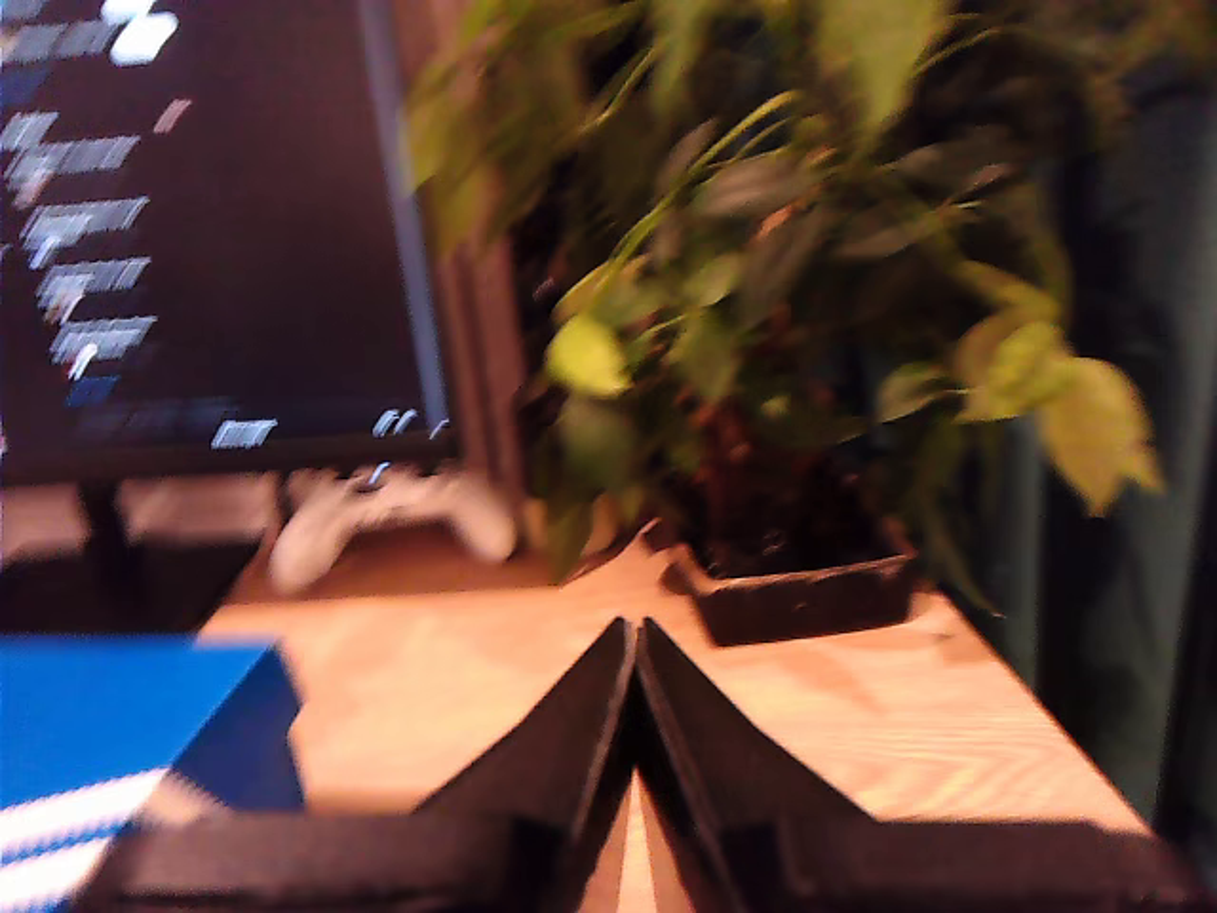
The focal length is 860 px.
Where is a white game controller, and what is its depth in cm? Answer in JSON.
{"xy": [373, 499], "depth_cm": 59.7}
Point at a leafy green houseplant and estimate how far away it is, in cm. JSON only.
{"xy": [780, 204], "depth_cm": 37.9}
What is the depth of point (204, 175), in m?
0.424
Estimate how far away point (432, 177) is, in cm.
42.5
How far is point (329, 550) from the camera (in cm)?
58.4
